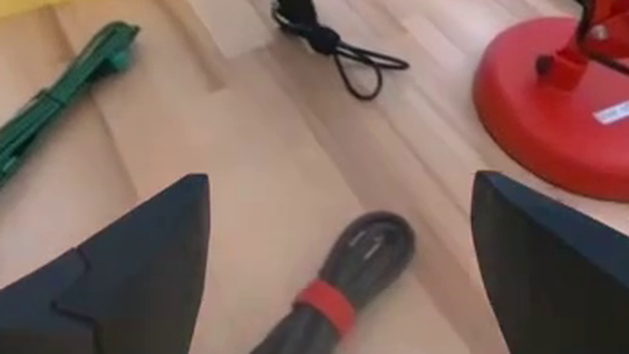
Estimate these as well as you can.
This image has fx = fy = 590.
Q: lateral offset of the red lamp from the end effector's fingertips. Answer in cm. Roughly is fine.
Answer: 18 cm to the right
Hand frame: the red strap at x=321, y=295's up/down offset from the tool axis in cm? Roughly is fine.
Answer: 13 cm down
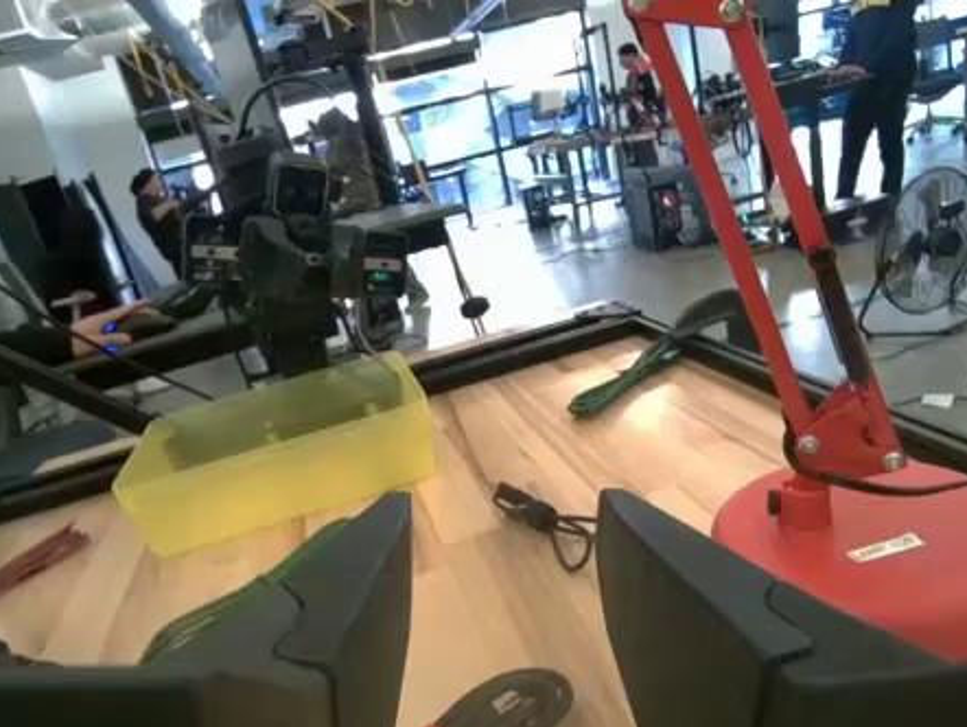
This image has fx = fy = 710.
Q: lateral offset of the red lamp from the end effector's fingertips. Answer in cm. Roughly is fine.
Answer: 21 cm to the right
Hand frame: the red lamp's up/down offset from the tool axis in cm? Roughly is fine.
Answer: 12 cm down
